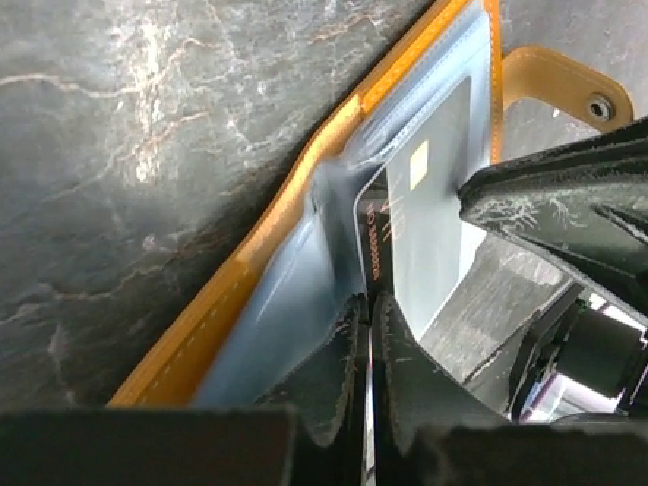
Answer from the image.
[INFO] lens-to-point at column 129, row 138 distance: 86 mm.
[INFO] the point at column 328, row 208 camera depth: 121 mm.
[INFO] range delta the point at column 522, row 16 minus the point at column 180, row 78: 88 mm.
[INFO] the point at column 126, row 376 observed depth: 105 mm.
[INFO] the point at column 306, row 267 depth value: 120 mm.
[INFO] Euclidean distance the point at column 522, row 16 to the point at column 193, row 353: 145 mm.
[INFO] the point at column 193, row 353 range from camera: 105 mm.
